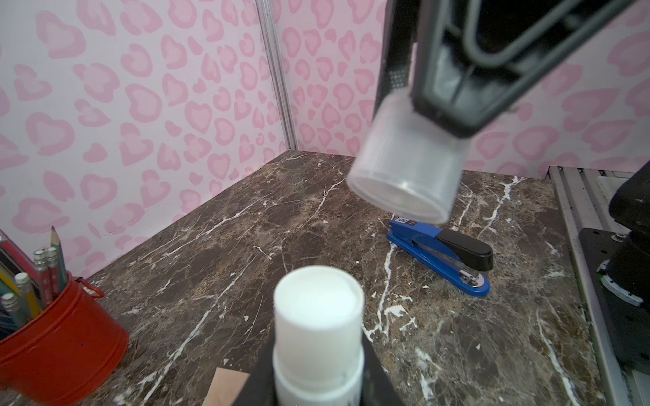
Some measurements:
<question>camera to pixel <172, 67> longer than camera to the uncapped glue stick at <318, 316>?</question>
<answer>Yes.</answer>
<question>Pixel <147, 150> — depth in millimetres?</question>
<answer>511</answer>
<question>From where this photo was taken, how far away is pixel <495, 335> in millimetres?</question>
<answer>252</answer>
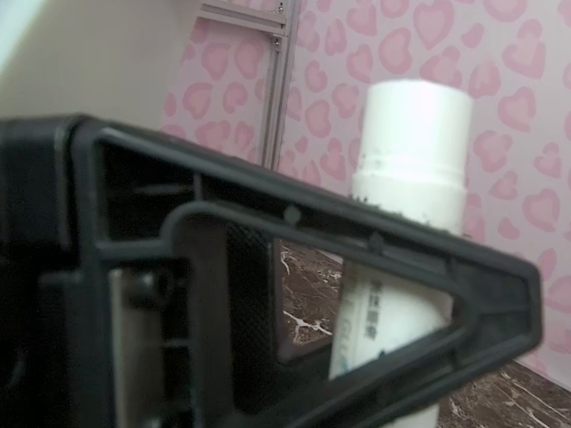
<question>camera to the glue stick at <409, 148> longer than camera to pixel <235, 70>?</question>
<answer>No.</answer>
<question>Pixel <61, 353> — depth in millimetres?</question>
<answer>69</answer>
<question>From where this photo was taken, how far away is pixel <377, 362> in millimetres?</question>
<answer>73</answer>
